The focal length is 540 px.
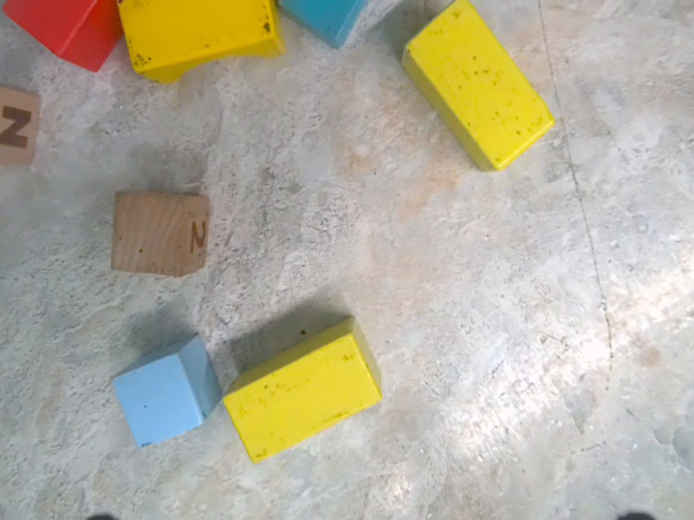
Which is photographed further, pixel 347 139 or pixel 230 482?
pixel 230 482

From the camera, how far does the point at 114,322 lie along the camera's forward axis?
0.813ft

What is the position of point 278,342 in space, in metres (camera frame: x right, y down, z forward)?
(-0.030, 0.034, 0.245)

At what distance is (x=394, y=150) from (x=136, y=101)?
11.5 cm

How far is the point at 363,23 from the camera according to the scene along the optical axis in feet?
0.74

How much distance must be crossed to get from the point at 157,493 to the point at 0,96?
173 mm

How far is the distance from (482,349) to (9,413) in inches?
8.53

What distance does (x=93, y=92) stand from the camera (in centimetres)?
23.6

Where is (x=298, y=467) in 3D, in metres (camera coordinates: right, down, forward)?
(-0.021, 0.088, 0.252)

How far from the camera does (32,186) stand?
242 millimetres

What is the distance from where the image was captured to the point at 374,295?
24.0cm

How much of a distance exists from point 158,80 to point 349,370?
137 mm

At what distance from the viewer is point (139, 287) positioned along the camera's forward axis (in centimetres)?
24.5

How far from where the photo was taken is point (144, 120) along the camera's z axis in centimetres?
23.6

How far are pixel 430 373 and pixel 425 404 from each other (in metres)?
0.01

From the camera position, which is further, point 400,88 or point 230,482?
point 230,482

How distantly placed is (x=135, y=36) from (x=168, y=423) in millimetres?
142

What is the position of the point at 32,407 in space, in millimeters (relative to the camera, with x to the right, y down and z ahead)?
(-143, 62, 255)

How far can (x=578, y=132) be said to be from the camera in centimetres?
22.7

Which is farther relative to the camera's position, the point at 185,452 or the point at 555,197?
the point at 185,452

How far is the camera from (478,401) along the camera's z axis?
244mm
